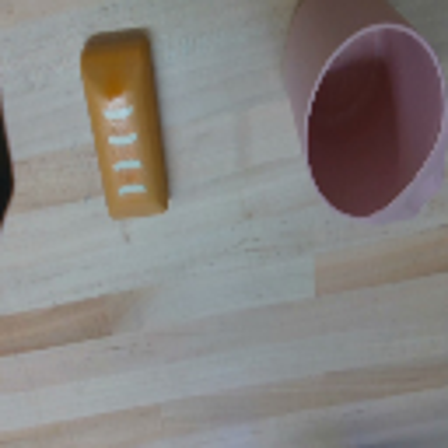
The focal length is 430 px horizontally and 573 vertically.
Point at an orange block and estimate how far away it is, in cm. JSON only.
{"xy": [127, 124], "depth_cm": 30.2}
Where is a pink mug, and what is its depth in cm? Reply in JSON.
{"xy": [369, 120], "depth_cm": 31.3}
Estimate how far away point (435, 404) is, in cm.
45.0
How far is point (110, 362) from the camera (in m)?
0.424
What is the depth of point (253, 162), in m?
0.346
